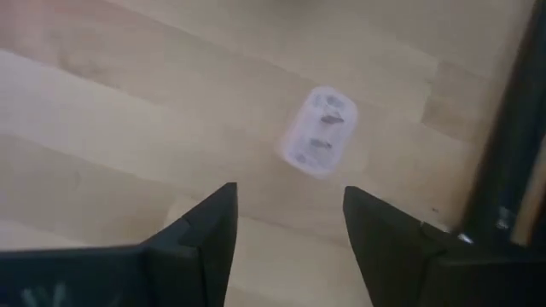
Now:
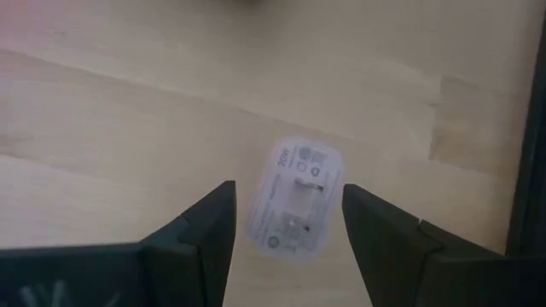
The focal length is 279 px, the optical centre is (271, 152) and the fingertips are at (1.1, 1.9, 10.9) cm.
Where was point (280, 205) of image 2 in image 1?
[307, 133]
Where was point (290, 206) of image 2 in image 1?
[314, 135]
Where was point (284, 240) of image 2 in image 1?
[309, 158]
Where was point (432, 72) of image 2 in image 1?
[431, 53]
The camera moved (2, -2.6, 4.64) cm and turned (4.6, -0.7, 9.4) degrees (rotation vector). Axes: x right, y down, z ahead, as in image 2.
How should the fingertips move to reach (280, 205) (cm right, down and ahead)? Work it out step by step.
Match in image 1: (307, 133)
Lens distortion: small
Corrected for the turn = (307, 133) rotated by (-4.6, 0.7, -9.4) degrees = (309, 149)
Shift in y = 149 − 205 = -56 px
Pixels from centre = 149 − 152 = -3 px
Depth = (focal length × move down − pixels from centre × move ahead) ÷ shift = (279 × (-2.6) − (-3) × 4.64) ÷ (-56) = (-725.4 − (-13.92)) ÷ (-56) = -711.48 ÷ (-56) = 12.7 cm
Right of the camera = (x − centre x) × depth ÷ focal length = (280 − 271) × 12.7 ÷ 279 = 0.4 cm
Down from the camera = (y − centre y) × depth ÷ focal length = (205 − 152) × 12.7 ÷ 279 = 2.4 cm
From the fingertips = (right, down, depth) − fingertips = (0.4, 2.4, 12.7) − (1.1, 1.9, 10.9) = (-0.7, 0.5, 1.8) cm
Is that point where the fingertips would close? maybe
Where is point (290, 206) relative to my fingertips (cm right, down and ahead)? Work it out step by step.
Match in image 1: (314, 135)
Lens distortion: small
Corrected for the turn = (314, 135) rotated by (-4.6, 0.7, -9.4) degrees = (316, 150)
Shift in y = 150 − 206 = -56 px
Pixels from centre = 150 − 152 = -2 px
Depth = (focal length × move down − pixels from centre × move ahead) ÷ shift = (279 × (-2.6) − (-2) × 4.64) ÷ (-56) = (-725.4 − (-9.28)) ÷ (-56) = -716.12 ÷ (-56) = 12.8 cm
Right of the camera = (x − centre x) × depth ÷ focal length = (290 − 271) × 12.8 ÷ 279 = 0.9 cm
Down from the camera = (y − centre y) × depth ÷ focal length = (206 − 152) × 12.8 ÷ 279 = 2.5 cm
From the fingertips = (right, down, depth) − fingertips = (0.9, 2.5, 12.8) − (1.1, 1.9, 10.9) = (-0.2, 0.6, 1.9) cm
Is that point where the fingertips would close? no
